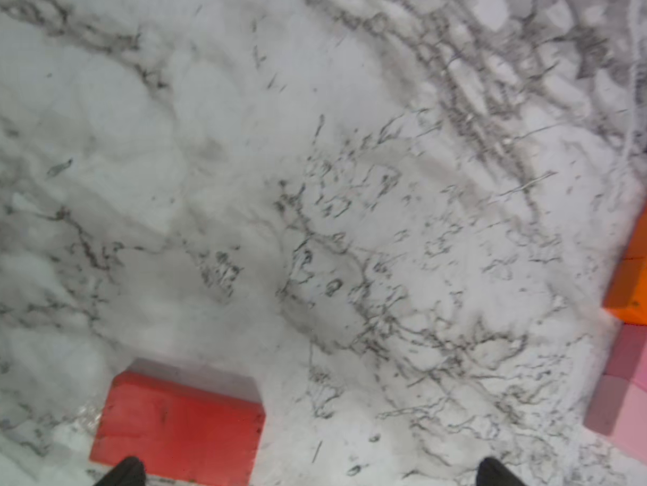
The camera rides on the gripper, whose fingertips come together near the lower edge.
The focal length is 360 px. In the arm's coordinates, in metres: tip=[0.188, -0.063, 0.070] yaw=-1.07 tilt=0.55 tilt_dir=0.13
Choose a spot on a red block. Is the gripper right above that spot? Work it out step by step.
Red block: at (187, 429)
Going straight down, the gripper lands at: (270, 400)
Offset right in the image ~ -0.035 m
Offset up in the image ~ -0.004 m
Image right, in the arm's axes = (cos(yaw), sin(yaw)) = (cos(-1.07), sin(-1.07)) = (0.480, -0.877)
Image up, in the arm's axes = (-sin(yaw), cos(yaw)) = (0.877, 0.480)
Move = offset right * image right + offset up * image up = -0.035 * (0.480, -0.877) + (-0.004) * (0.877, 0.480) = (-0.020, 0.029) m
New position = tip + move = (0.188, -0.063) + (-0.020, 0.029) = (0.168, -0.034) m
Length of the move = sqrt((-0.020)**2 + 0.029**2) = 0.035 m
Lined up (within 0.02 m)? 0.035 >= 0.02, so no
